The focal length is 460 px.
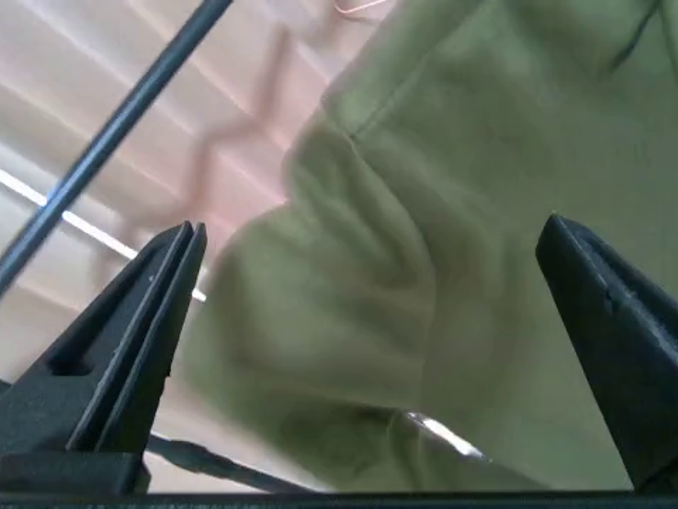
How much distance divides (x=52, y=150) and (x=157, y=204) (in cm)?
14.9

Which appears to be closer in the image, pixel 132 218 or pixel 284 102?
pixel 132 218

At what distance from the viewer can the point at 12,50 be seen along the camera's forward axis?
519mm

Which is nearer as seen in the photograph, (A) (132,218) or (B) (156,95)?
(B) (156,95)

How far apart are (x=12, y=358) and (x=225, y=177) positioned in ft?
1.200

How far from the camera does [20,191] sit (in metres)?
0.532

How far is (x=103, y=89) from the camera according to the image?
571mm

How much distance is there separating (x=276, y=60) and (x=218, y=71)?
3.38 inches

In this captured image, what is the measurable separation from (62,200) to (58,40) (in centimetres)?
22.3

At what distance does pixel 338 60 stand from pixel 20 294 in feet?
1.887

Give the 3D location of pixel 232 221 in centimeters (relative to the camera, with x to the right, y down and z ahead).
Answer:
(-17.5, -5.5, 76.1)

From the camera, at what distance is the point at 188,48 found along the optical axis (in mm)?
451

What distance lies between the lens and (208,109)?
2.164ft

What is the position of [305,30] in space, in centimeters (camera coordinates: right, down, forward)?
(-5.0, -33.6, 69.5)

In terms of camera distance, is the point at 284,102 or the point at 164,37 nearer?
the point at 164,37

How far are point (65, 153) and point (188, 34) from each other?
24.7 centimetres

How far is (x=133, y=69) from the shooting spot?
57.8cm

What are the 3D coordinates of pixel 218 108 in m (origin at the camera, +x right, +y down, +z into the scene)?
(-0.176, -0.213, 0.674)

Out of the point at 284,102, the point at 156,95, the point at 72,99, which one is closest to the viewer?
the point at 156,95

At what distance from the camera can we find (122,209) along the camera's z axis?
60.9 centimetres

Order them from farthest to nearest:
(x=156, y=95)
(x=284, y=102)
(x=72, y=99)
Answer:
(x=284, y=102), (x=72, y=99), (x=156, y=95)

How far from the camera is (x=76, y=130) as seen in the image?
0.587 metres

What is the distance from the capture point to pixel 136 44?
577 millimetres
